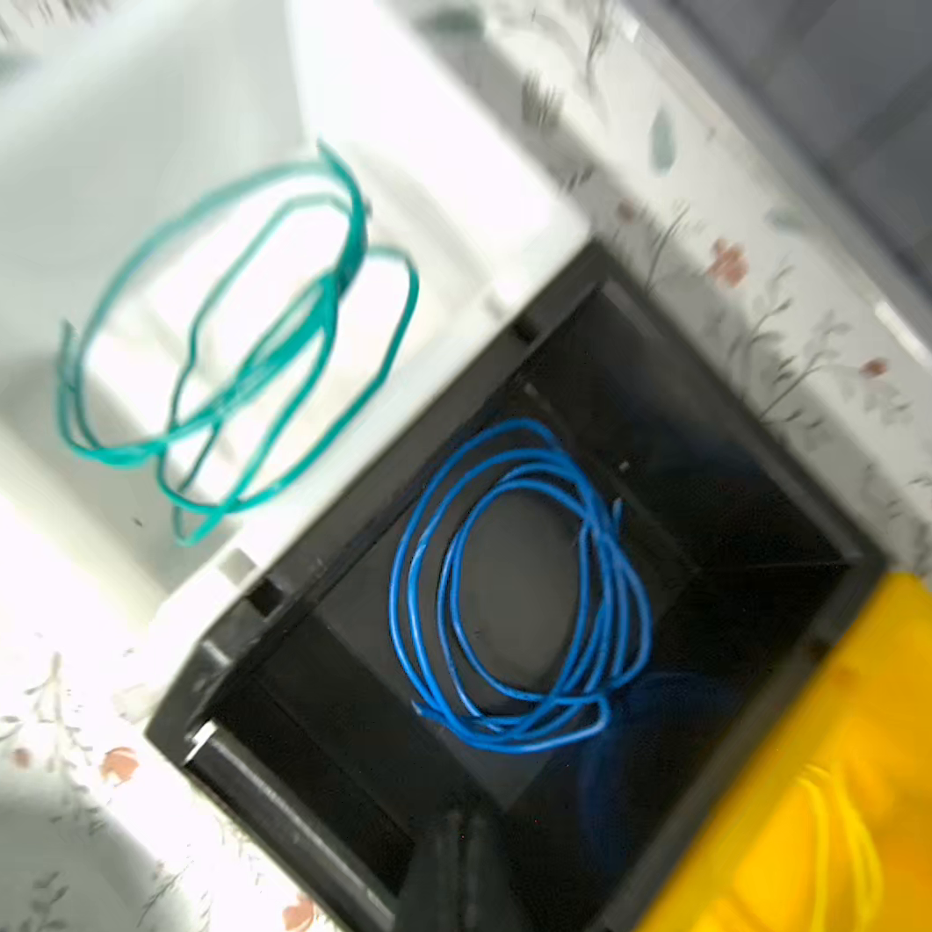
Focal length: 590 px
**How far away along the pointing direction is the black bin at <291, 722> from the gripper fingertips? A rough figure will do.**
9 centimeters

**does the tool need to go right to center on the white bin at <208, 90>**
No

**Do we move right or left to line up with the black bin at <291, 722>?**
Left

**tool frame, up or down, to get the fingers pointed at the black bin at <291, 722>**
Down

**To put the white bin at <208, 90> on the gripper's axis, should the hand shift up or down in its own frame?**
Up

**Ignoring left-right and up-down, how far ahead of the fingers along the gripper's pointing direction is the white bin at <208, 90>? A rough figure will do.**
14 centimeters

